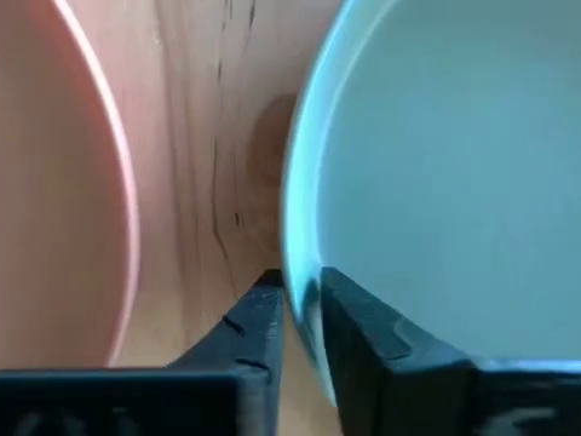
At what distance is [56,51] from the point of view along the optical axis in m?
0.087

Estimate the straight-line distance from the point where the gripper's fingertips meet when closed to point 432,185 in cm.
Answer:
4.5

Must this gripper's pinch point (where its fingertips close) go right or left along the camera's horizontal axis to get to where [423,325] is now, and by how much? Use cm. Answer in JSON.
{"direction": "right", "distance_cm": 3.5}

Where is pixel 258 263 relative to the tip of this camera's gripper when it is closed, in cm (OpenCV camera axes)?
(-1.3, -0.6, 0.5)

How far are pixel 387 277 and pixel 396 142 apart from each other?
3.8 centimetres

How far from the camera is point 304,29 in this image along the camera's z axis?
103 millimetres

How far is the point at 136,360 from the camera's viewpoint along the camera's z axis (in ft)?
0.381

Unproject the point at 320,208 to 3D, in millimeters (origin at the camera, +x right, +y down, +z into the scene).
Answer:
(8, -2, 107)

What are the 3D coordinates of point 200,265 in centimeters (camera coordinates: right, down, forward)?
(-2.6, 1.4, 11.3)

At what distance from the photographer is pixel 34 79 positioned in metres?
0.092

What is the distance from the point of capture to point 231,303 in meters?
0.116

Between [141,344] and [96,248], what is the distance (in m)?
0.034

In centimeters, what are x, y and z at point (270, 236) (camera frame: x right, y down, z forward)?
(-0.6, 0.5, 11.3)

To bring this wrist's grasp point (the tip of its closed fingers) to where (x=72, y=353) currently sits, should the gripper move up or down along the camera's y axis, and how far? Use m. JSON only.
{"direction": "down", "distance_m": 0.019}

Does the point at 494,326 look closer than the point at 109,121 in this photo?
No

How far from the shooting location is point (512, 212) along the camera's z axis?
0.375ft

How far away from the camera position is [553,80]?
0.109 metres

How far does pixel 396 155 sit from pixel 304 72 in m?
0.033

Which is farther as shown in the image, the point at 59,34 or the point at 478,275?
the point at 478,275

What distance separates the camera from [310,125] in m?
0.098

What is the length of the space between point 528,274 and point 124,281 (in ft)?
0.374

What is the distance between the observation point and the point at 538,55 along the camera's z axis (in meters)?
0.107
